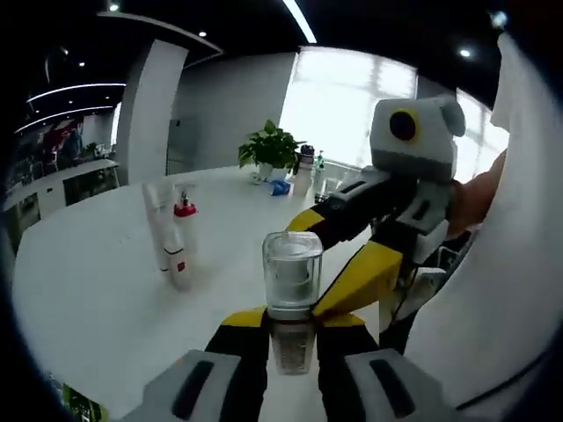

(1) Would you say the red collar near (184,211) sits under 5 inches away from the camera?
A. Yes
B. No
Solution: B
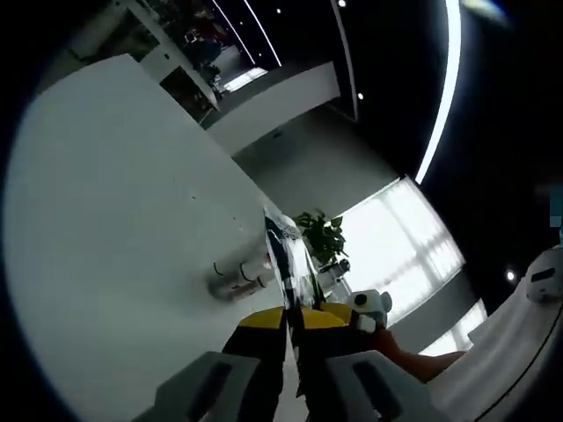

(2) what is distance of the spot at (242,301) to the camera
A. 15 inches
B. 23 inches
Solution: A
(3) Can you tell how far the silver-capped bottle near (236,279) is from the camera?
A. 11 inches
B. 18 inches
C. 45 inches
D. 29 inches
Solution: A
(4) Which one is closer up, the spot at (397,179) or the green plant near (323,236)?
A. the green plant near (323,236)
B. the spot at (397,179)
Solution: A
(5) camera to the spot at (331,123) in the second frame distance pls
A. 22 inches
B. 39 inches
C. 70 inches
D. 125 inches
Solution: D
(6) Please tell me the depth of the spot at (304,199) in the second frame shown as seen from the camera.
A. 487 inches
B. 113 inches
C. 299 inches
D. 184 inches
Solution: B
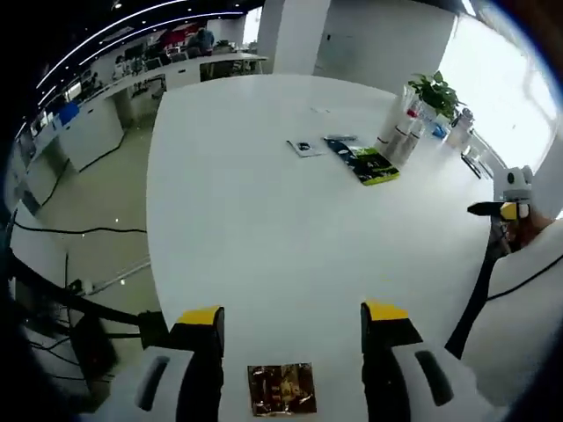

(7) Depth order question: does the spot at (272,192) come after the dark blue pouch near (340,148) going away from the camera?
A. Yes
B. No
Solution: B
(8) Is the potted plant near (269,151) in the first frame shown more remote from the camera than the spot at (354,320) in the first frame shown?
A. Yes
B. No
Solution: A
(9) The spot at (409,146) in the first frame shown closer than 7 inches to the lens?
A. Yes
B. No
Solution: A
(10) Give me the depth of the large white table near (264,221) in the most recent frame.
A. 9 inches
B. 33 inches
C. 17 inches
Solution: A
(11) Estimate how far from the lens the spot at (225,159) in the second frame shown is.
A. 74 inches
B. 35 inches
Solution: B
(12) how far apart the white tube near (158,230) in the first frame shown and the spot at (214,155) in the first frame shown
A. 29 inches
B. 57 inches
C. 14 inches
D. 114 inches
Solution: D
